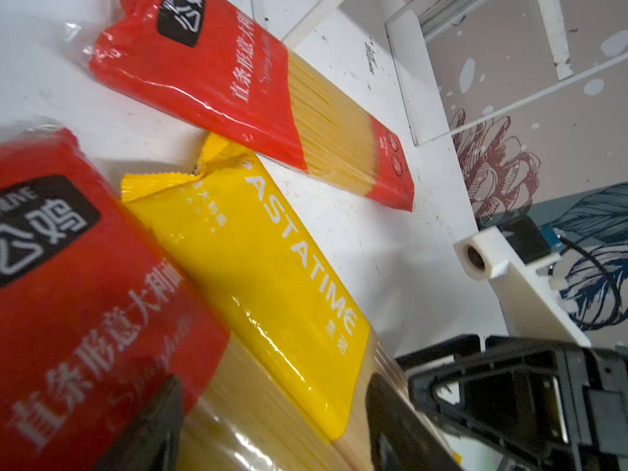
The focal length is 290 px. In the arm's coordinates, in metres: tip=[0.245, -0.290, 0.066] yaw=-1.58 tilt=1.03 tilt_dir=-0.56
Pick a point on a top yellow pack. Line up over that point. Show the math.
Top yellow pack: pixel (219, 216)
Where the gripper would land: (229, 382)
Offset right in the picture ≈ -0.001 m
Offset up in the picture ≈ 0.066 m
Picture right, in the arm's axes = (cos(yaw), sin(yaw)) = (cos(-1.58), sin(-1.58)) = (-0.009, -1.000)
Picture up, in the arm's axes = (-sin(yaw), cos(yaw)) = (1.000, -0.009)
Move = offset right · picture right + offset up · picture up = -0.001 · (-0.009, -1.000) + 0.066 · (1.000, -0.009) = (0.066, 0.000) m
Goal = tip + move = (0.245, -0.290) + (0.066, 0.000) = (0.311, -0.290) m
Distance to move = √(0.066² + 0.000²) = 0.066 m
Lined up before moving (within 0.02 m)? 0.066 ≥ 0.02, so no
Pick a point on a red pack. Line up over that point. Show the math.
Red pack: pixel (188, 56)
Where the gripper would land: (229, 382)
Offset right in the picture ≈ -0.027 m
Offset up in the picture ≈ 0.138 m
Picture right, in the arm's axes = (cos(yaw), sin(yaw)) = (cos(-1.58), sin(-1.58)) = (-0.009, -1.000)
Picture up, in the arm's axes = (-sin(yaw), cos(yaw)) = (1.000, -0.009)
Move = offset right · picture right + offset up · picture up = -0.027 · (-0.009, -1.000) + 0.138 · (1.000, -0.009) = (0.138, 0.026) m
Goal = tip + move = (0.245, -0.290) + (0.138, 0.026) = (0.383, -0.264) m
Distance to move = √(0.138² + 0.026²) = 0.140 m
Lined up before moving (within 0.02 m)? 0.140 ≥ 0.02, so no
